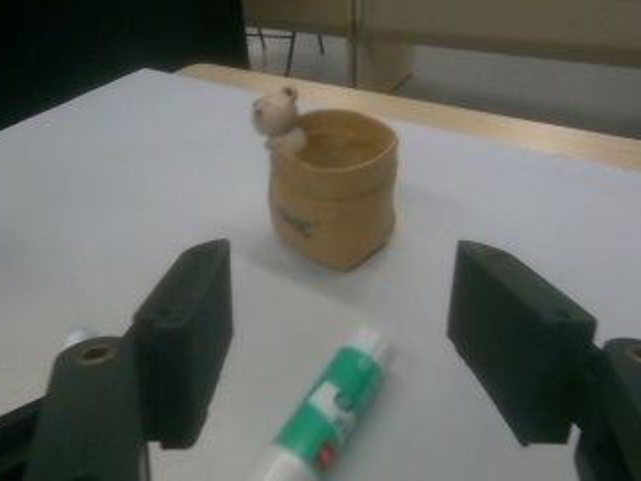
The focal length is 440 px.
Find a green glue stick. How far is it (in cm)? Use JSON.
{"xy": [309, 441], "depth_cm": 17.4}
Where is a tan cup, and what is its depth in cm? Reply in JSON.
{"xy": [329, 181], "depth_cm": 23.8}
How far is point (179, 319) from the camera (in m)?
0.07
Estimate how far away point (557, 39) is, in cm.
141.8
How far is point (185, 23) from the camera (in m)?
1.31
